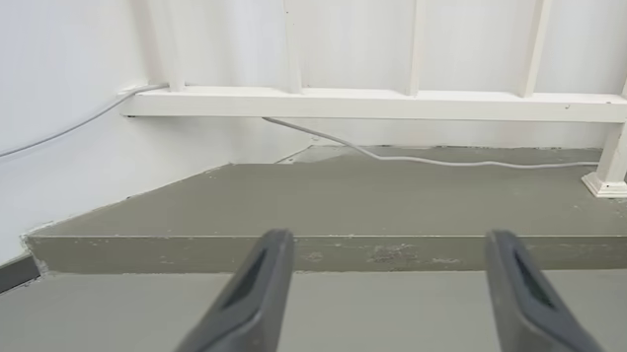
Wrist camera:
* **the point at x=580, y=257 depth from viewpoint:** 77.0 cm
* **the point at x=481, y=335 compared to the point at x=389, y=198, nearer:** the point at x=481, y=335
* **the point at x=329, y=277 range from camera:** 79.9 cm
